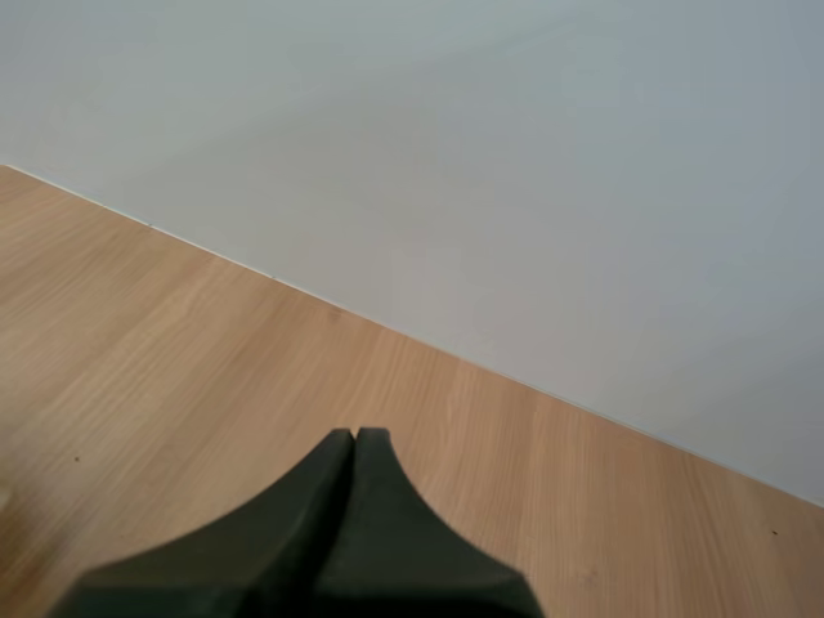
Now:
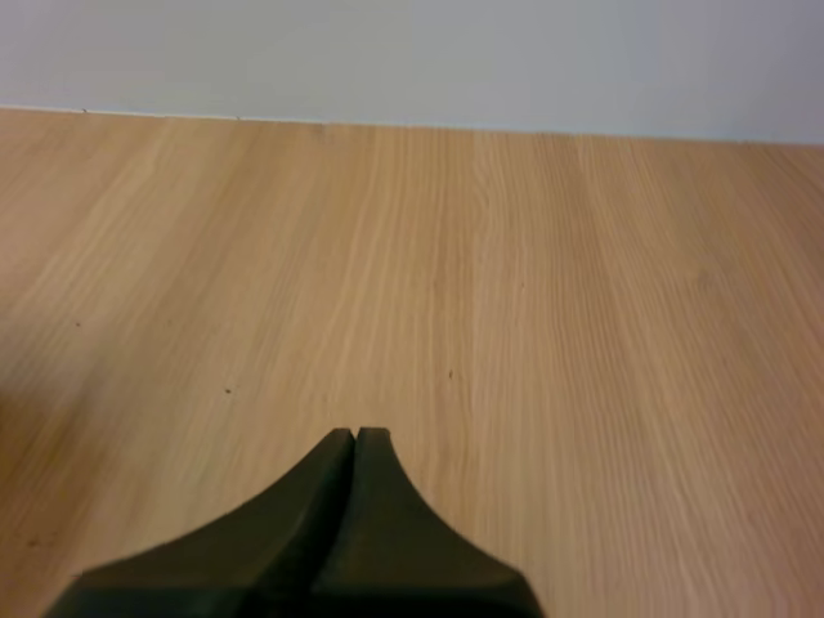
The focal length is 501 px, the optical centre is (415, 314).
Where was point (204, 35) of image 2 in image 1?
[270, 218]
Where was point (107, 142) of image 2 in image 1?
[159, 265]
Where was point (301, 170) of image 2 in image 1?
[308, 352]
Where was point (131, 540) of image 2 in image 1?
out of view
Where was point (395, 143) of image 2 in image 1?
[393, 349]
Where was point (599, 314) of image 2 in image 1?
hidden
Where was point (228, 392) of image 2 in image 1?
hidden
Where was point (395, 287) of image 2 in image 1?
hidden
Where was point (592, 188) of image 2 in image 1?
[535, 451]
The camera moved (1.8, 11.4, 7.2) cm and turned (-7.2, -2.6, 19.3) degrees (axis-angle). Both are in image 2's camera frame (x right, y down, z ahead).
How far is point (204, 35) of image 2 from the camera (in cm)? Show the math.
In image 1: (270, 218)
Lens distortion: small
Corrected for the turn = (270, 218) rotated by (7.2, 2.6, -19.3) degrees = (256, 205)
Disparity in y = 205 - 35 = 170 px
Pixels from centre = 205 - 314 = -109 px
Depth = (focal length × move down - pixels from centre × move ahead) / disparity = (501 × 11.4 - (-109) × 7.2) / 170 = (5711.4 - (-784.8)) / 170 = 6496.2 / 170 = 38.2 cm
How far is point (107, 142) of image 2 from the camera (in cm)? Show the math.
In image 1: (159, 265)
Lens distortion: small
Corrected for the turn = (159, 265) rotated by (7.2, 2.6, -19.3) degrees = (172, 287)
Disparity in y = 287 - 142 = 145 px
Pixels from centre = 287 - 314 = -27 px
Depth = (focal length × move down - pixels from centre × move ahead) / disparity = (501 × 11.4 - (-27) × 7.2) / 145 = (5711.4 - (-194.4)) / 145 = 5905.8 / 145 = 40.7 cm
